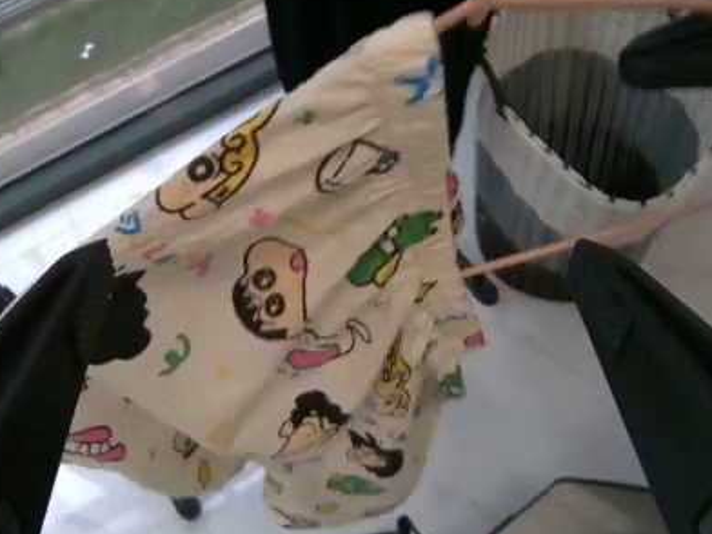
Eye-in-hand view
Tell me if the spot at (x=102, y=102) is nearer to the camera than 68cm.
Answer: No.
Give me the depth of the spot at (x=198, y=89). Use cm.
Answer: It's roughly 156cm from the lens.
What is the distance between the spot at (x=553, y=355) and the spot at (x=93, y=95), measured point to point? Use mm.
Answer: About 1209mm, straight-line.
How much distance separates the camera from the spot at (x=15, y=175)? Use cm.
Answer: Estimated at 142cm.
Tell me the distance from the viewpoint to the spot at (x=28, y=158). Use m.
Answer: I'd say 1.41m.
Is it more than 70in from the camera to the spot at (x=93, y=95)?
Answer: No.
